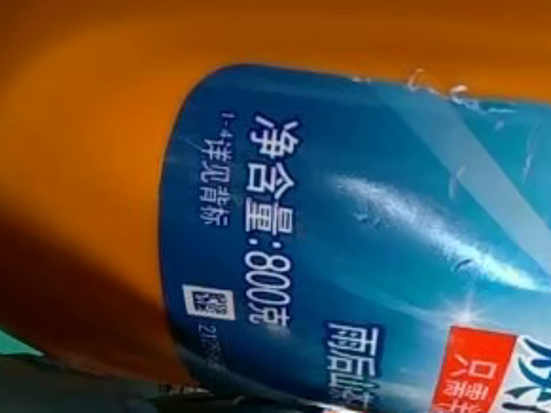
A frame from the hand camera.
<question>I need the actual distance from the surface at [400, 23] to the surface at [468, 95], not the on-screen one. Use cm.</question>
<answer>1.1 centimetres</answer>
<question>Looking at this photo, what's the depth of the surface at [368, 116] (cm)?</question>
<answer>9.1 centimetres</answer>
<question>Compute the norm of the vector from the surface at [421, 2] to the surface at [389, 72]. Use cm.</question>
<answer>0.9 centimetres</answer>
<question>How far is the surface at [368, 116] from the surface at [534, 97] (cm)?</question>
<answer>1.8 centimetres</answer>
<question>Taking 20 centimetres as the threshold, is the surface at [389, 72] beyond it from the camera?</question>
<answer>No</answer>
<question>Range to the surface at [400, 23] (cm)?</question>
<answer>9.2 centimetres</answer>
